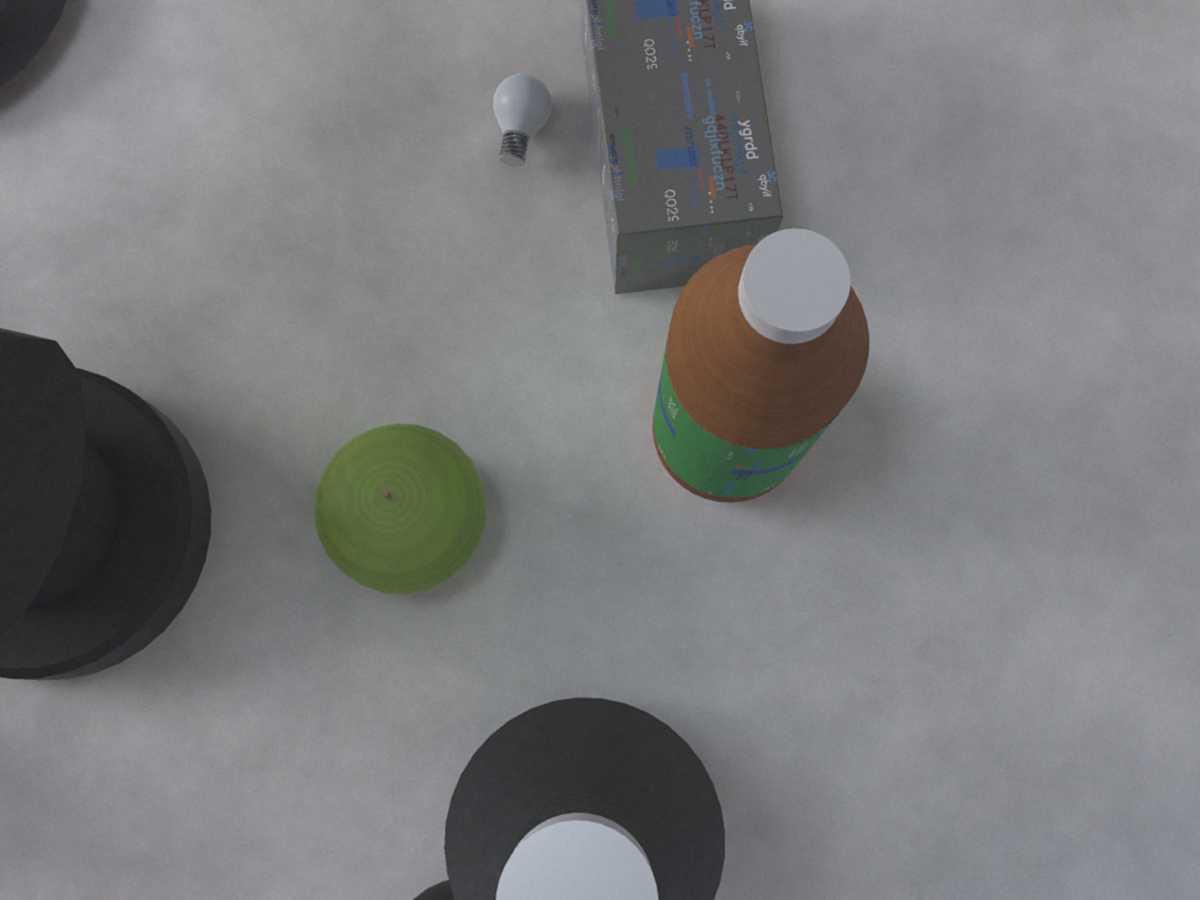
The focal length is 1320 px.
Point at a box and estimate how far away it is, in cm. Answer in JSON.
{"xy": [678, 135], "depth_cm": 51.3}
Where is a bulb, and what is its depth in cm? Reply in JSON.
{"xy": [520, 114], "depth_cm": 57.0}
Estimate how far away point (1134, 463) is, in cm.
56.4
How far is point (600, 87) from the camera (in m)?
0.52
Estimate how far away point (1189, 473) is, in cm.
56.3
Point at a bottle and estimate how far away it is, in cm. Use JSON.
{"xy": [757, 364], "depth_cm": 39.6}
